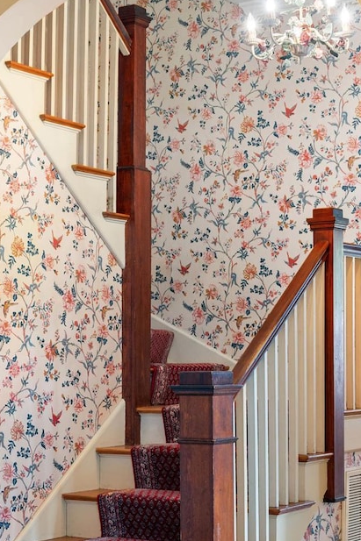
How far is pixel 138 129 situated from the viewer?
5425 millimetres

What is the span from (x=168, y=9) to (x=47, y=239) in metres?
2.66

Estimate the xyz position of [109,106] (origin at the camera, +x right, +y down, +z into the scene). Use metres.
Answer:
(-0.38, -0.87, 5.30)

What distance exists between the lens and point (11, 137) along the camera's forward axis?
4.49 metres

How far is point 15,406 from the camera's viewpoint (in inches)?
175

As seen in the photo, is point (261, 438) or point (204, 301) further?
point (204, 301)

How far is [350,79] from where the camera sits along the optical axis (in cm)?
607

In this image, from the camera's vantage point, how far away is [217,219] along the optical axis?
256 inches

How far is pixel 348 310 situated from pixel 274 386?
0.94 meters

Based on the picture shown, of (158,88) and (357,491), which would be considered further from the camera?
(158,88)

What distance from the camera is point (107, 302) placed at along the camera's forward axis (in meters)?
5.04

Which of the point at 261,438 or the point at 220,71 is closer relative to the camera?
the point at 261,438

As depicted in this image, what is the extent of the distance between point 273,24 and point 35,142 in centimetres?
210

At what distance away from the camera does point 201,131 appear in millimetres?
6591

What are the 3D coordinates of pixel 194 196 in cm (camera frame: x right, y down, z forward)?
(9, -49, 659)

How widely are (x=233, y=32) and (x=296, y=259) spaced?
157 cm

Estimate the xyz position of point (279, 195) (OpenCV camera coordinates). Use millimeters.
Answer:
(623, -474, 6268)

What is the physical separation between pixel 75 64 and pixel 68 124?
355 mm

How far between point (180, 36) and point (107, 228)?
213cm

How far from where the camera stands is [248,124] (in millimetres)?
6411

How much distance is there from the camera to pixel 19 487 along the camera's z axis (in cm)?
448
